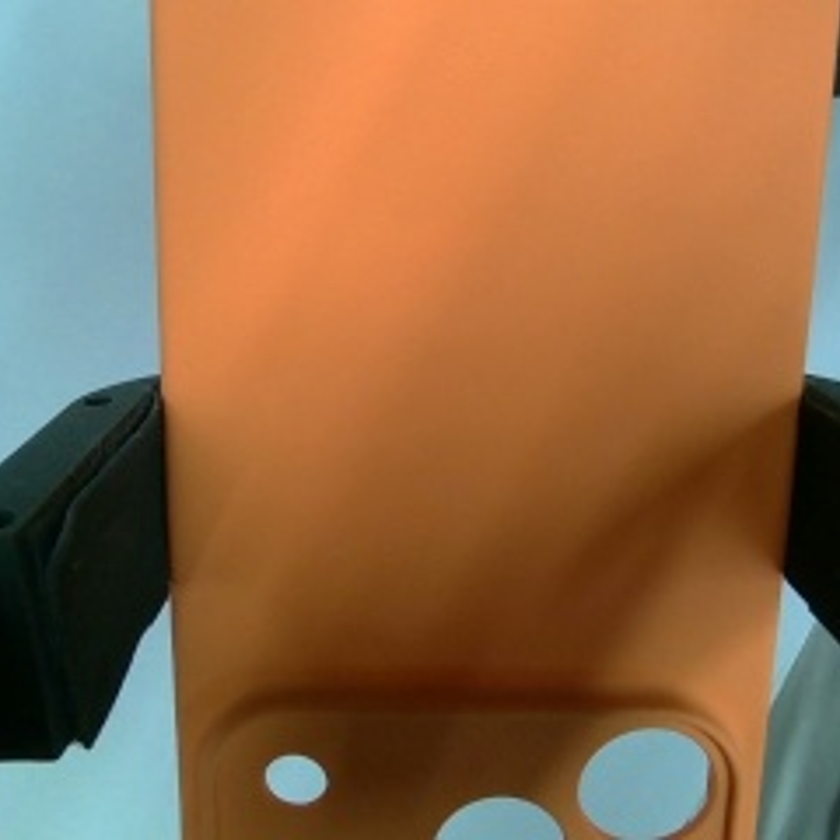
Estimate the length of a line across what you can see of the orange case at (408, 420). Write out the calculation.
Physical size ≈ 6.7 cm
Opposite edges: (169, 420), (792, 420)
Size in pixels = 792 − 169 = 623 px
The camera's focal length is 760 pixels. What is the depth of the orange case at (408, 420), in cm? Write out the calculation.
Distance from the camera = focal length × physical size ÷ size in pixels = 760 × 6.7 ÷ 623 = 8.2 cm
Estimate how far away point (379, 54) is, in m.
0.075
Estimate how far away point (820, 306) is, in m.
0.209
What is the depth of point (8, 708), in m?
0.065
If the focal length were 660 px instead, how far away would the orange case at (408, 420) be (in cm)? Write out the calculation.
Distance from the camera = focal length × physical size ÷ size in pixels = 660 × 6.7 ÷ 623 = 7.1 cm
